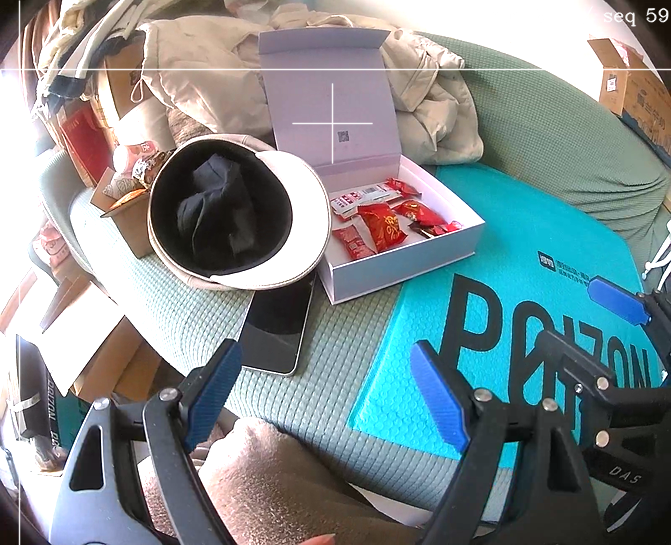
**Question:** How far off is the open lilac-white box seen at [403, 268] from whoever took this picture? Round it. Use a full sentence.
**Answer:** The z-distance from the camera to the open lilac-white box seen at [403, 268] is 28 cm.

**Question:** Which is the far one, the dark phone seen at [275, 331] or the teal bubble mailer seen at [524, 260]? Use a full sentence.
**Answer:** Comparing the teal bubble mailer seen at [524, 260] and the dark phone seen at [275, 331], the more distant object is the teal bubble mailer.

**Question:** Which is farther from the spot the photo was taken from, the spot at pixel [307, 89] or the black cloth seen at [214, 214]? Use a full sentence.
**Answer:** From the camera's viewpoint, the farther of the spot at pixel [307, 89] and the black cloth seen at [214, 214] is the spot at pixel [307, 89].

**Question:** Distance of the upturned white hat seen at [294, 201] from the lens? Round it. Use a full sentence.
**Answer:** From the viewpoint of this photo, the upturned white hat seen at [294, 201] is 27 cm away.

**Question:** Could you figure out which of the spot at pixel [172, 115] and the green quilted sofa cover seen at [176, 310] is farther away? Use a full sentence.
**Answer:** Of the spot at pixel [172, 115] and the green quilted sofa cover seen at [176, 310], the one farther from the camera is the spot at pixel [172, 115].

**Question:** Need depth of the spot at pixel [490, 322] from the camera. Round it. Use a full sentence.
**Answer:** From where the picture was taken, the spot at pixel [490, 322] is about 26 cm away.

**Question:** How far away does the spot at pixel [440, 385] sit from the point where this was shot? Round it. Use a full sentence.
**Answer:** The camera sees the spot at pixel [440, 385] at a depth of 7 cm.

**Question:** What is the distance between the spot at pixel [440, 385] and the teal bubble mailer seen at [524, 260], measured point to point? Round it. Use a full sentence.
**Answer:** The Euclidean distance from the spot at pixel [440, 385] to the teal bubble mailer seen at [524, 260] measures 36 cm.

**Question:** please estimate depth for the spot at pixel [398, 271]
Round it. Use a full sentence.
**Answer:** The camera is separated from the spot at pixel [398, 271] by 28 cm.

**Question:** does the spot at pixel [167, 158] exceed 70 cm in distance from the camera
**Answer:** No.

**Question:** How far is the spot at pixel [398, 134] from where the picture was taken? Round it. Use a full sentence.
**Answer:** The camera sees the spot at pixel [398, 134] at a depth of 41 cm.

